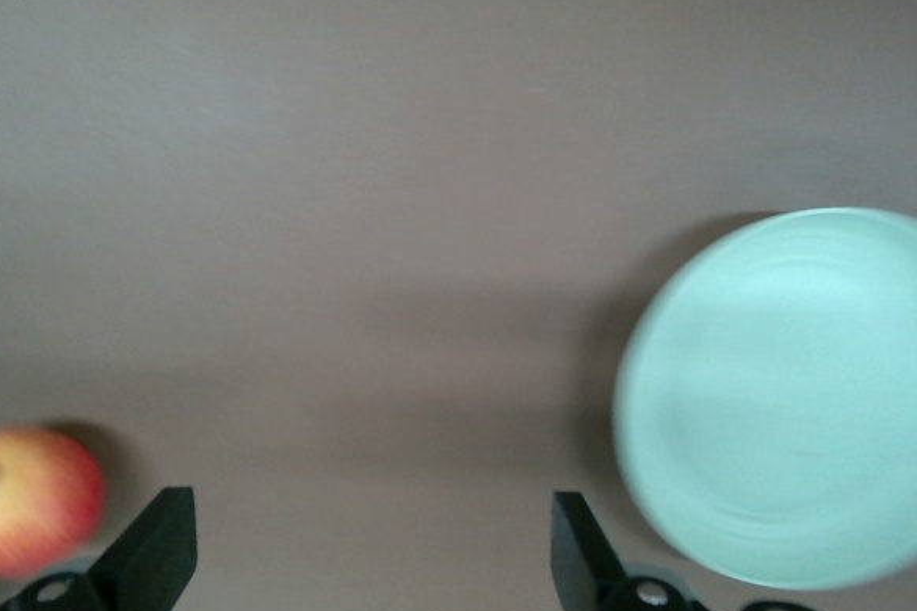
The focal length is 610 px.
Q: Measure the sideways offset of the mint green plate seen at (776, 398) from the jaws. Measure in cm.
A: right by 22.8 cm
Q: In this picture, the pomegranate-like fruit seen at (11, 502) is left of the gripper or right?
A: left
Q: By how much should the gripper move forward to bring its tips level with the mint green plate seen at (776, 398) in cm?
A: about 19.5 cm
